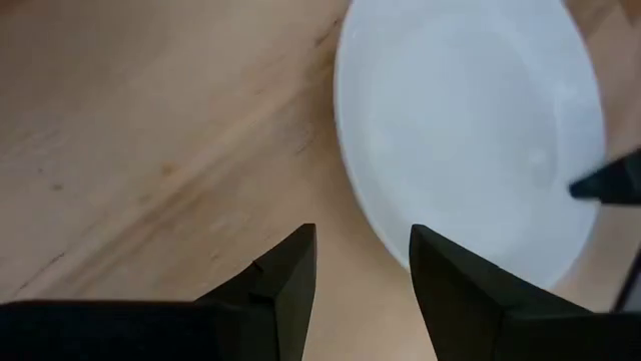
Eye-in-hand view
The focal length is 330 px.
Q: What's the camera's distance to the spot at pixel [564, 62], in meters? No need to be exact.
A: ~0.25 meters
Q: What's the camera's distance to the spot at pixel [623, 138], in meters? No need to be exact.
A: ~0.31 meters
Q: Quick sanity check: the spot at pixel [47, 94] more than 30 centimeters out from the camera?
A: no
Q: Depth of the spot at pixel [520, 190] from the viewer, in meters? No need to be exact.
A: ~0.24 meters
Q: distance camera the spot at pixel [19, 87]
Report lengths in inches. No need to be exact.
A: ~5 inches
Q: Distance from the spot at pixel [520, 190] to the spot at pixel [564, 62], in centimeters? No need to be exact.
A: ~11 centimeters
